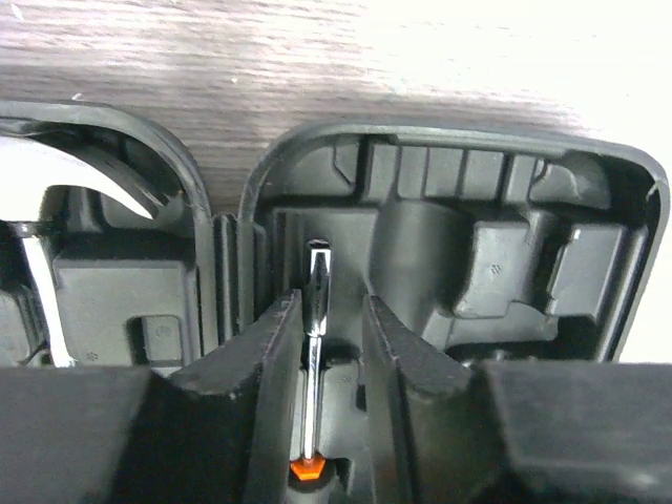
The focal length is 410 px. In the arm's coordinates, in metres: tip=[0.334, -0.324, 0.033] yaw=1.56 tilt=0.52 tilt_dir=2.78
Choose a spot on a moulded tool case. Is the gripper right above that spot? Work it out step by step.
Moulded tool case: pixel (505, 246)
Where the gripper would land: (330, 300)
Gap right in the image ≈ 0.054 m
Gap up in the image ≈ 0.026 m
Image right, in the arm's axes = (cos(yaw), sin(yaw)) = (cos(1.56), sin(1.56)) = (0.011, 1.000)
Image up, in the arm's axes = (-sin(yaw), cos(yaw)) = (-1.000, 0.011)
Move = gap right × image right + gap up × image up = 0.054 × (0.011, 1.000) + 0.026 × (-1.000, 0.011) = (-0.025, 0.054) m
New position = tip + move = (0.334, -0.324) + (-0.025, 0.054) = (0.309, -0.270) m
Length of the move = √((-0.025)² + 0.054²) = 0.060 m
Lined up (within 0.02 m)? 0.060 ≥ 0.02, so no
